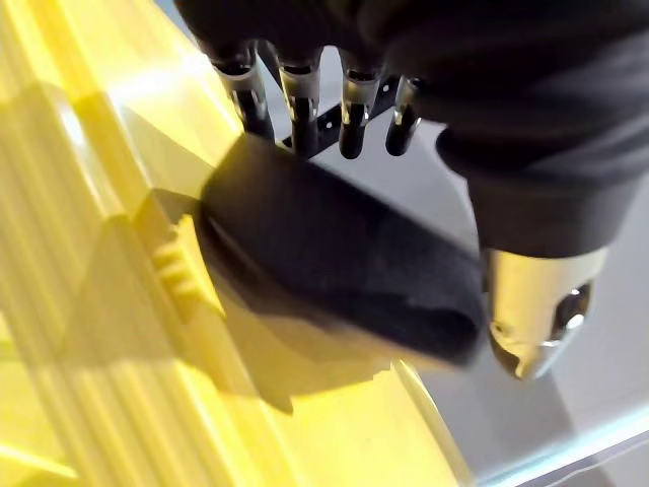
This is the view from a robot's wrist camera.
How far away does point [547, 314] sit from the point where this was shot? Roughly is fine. 8 centimeters
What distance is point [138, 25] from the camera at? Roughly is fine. 16 centimeters
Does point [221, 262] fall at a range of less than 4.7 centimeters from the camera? no
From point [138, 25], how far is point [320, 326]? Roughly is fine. 18 centimeters
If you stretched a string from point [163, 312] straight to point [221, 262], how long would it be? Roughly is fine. 3 centimeters
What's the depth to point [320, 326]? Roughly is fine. 12 centimeters
